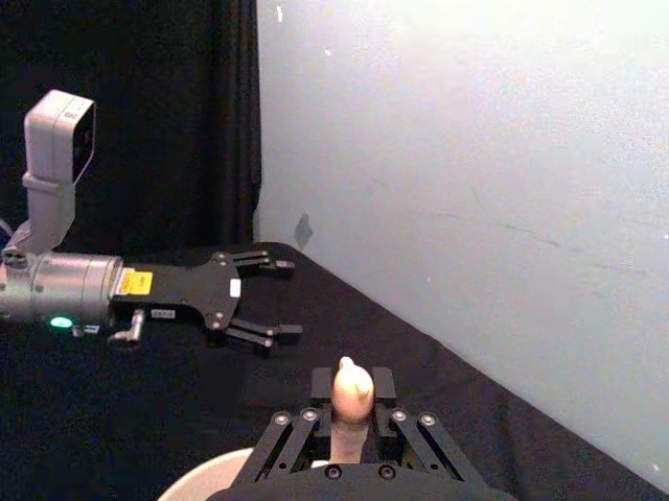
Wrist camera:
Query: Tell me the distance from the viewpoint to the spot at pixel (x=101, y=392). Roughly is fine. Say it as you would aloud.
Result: Forty centimetres.
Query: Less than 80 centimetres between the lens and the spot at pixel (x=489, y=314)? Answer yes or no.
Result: Yes.
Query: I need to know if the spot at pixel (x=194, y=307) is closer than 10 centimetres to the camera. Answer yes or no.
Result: No.
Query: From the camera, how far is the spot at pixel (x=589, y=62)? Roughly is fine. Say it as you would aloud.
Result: Thirty-six centimetres.
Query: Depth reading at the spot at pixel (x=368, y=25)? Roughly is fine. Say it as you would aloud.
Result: Fifty-nine centimetres.
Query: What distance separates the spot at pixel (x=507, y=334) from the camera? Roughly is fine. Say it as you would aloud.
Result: Forty-six centimetres.
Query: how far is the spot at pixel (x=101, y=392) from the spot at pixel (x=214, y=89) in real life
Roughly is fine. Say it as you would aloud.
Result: Seventy centimetres.
